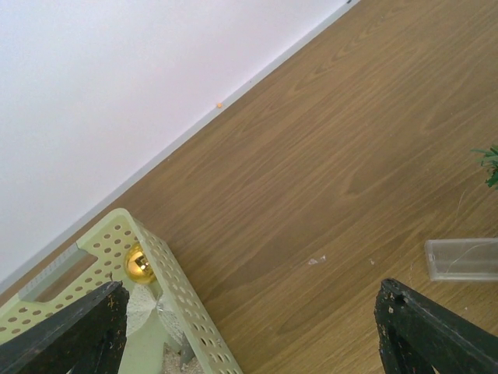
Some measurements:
If the gripper slid straight sideways into the gold ball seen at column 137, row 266, which side of the gold ball, as the camera sees it, would take the hit, right or left?
right
From the camera's view, does the gold ball add to the count of things on the gripper's right side?
no
